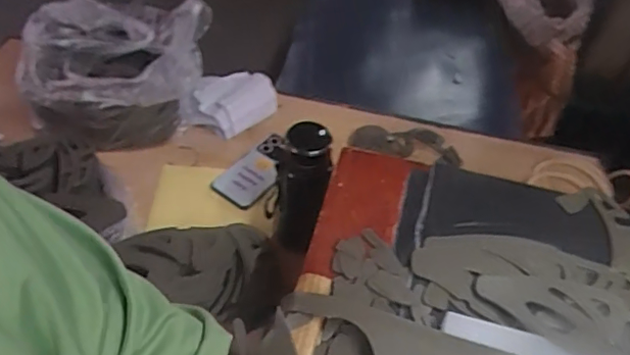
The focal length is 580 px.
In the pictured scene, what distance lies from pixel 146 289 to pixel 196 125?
0.738 meters

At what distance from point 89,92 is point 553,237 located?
66.0 cm

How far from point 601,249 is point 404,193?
8.39 inches

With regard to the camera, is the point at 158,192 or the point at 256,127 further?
the point at 256,127

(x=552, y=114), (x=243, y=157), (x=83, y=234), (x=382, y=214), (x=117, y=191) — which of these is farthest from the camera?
(x=552, y=114)

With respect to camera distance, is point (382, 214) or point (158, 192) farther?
point (158, 192)

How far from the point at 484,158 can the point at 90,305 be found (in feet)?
2.977

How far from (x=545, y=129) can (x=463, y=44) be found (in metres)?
0.591

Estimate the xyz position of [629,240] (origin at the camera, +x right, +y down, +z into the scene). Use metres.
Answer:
(0.338, 0.068, 0.631)

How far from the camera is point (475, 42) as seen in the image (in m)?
1.660

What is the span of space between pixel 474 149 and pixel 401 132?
137mm

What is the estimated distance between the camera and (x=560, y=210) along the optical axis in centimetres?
66.1

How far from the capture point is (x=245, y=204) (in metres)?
0.974

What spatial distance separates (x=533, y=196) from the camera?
67.0 centimetres

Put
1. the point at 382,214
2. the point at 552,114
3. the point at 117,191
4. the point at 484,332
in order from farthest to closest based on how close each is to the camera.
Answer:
1. the point at 552,114
2. the point at 117,191
3. the point at 382,214
4. the point at 484,332

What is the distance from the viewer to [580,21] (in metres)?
1.946

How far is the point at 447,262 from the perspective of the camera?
59.3cm

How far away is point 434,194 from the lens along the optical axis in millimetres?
661

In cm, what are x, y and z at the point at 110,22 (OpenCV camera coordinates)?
(-36.2, -27.4, 102.6)

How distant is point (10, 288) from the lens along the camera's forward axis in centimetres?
24.5

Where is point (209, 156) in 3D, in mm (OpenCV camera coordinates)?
(-187, -37, 1032)

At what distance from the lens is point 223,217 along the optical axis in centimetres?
96.5
